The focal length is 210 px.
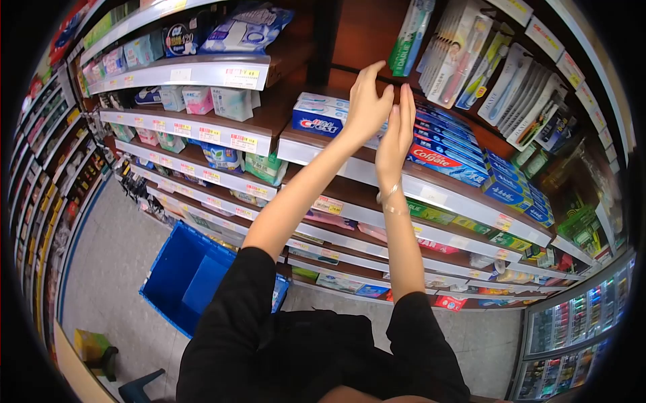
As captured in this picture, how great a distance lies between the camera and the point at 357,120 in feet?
0.866

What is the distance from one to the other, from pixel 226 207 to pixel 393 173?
1.986 ft

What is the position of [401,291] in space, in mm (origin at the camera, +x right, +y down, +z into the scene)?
(146, 177, 349)

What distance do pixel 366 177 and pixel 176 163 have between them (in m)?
0.585

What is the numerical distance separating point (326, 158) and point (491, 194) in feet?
1.334

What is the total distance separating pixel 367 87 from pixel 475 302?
69.72 inches

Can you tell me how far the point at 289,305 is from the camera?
1.273 meters

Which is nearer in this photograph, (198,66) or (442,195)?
(198,66)

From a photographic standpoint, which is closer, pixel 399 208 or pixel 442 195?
pixel 399 208

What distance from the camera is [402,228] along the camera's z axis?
33.5cm

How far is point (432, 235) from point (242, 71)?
0.569 m

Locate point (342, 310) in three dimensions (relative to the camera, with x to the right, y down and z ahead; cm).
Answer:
(12.9, 81.7, 136.9)

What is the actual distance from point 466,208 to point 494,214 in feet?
0.312

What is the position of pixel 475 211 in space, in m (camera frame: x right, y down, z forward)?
(0.340, 0.027, 0.380)

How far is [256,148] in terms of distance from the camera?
393 millimetres

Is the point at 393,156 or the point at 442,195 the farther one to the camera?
the point at 442,195

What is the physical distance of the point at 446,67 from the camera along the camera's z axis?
0.257 m

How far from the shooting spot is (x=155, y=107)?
43.3cm

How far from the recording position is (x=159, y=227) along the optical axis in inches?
57.39

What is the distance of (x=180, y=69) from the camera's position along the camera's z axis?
26.4cm

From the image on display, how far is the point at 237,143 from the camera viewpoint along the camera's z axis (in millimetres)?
394
